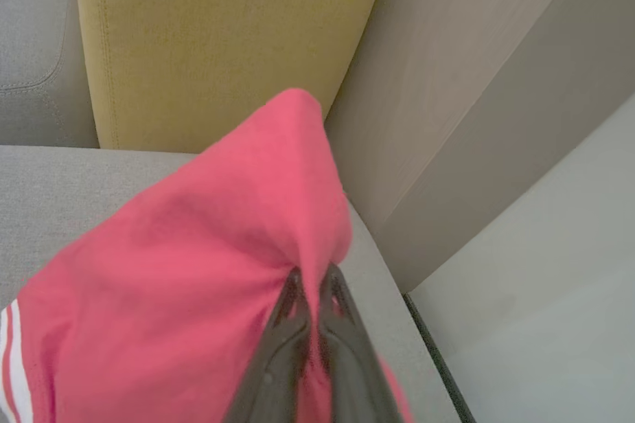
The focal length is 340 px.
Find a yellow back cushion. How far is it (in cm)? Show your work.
Location: (213, 56)
Endpoints: (85, 63), (350, 63)
Size in the image = 350 - 85 = 265 px
Actual size: about 30.5 cm
Distance from the camera = focal length * actual size / size in the image = 340 * 30.5 / 265 = 39.1 cm
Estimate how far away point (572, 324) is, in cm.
41.4
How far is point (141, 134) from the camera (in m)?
0.413
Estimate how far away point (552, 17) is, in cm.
26.2
